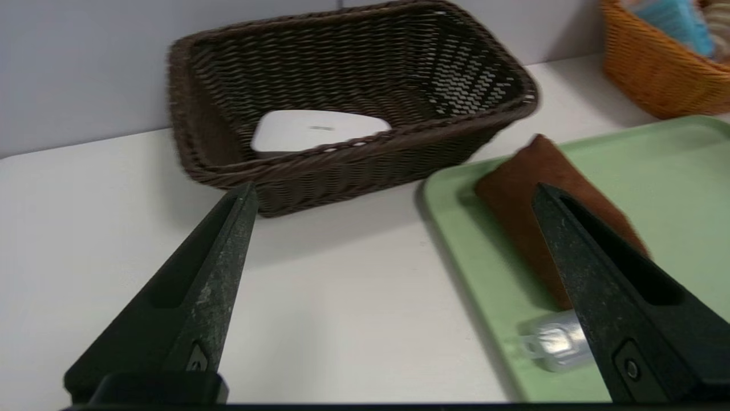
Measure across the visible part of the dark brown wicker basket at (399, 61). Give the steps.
Actual size ≈ 29.1 cm
Opposite edges: (175, 138), (516, 61)
Size in the image = √((516 - 175)² + (138 - 61)²) = 350 px
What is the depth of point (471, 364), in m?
0.264
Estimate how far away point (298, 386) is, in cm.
25.5
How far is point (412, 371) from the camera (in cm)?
26.1
